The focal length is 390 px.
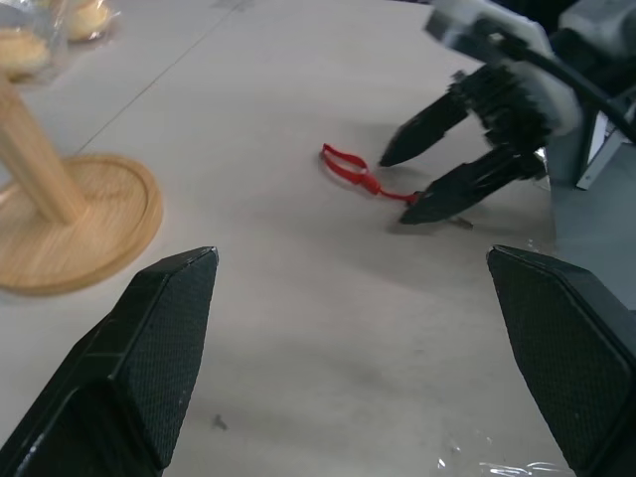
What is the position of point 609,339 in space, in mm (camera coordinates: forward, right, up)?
(59, 45, -15)

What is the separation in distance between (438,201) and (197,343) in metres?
0.20

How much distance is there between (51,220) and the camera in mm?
272

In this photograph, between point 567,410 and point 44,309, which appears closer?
point 567,410

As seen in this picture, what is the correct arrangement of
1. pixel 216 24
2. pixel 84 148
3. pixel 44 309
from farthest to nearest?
pixel 216 24, pixel 84 148, pixel 44 309

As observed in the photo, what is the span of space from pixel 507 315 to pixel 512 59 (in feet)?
0.57

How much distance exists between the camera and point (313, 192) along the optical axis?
302mm

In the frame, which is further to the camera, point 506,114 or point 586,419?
point 506,114

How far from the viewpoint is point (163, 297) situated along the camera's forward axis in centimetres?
6.9

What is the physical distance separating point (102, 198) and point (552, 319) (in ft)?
0.99

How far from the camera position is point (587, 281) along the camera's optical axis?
7.1cm

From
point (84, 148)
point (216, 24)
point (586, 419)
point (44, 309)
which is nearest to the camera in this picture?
point (586, 419)

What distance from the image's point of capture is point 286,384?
0.21 metres

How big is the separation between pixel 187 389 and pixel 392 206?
0.23 m

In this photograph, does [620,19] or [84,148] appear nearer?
[620,19]

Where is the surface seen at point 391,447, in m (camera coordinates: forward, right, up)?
(0.189, 0.035, -0.101)

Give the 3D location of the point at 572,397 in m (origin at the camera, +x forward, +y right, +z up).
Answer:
(0.067, 0.044, -0.027)

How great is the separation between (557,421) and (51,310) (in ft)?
0.89

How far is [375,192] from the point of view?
29.6cm

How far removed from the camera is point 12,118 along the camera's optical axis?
9.08 inches

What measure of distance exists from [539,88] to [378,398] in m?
0.18

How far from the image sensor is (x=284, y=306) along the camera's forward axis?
9.37 inches

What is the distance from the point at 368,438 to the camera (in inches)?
7.52
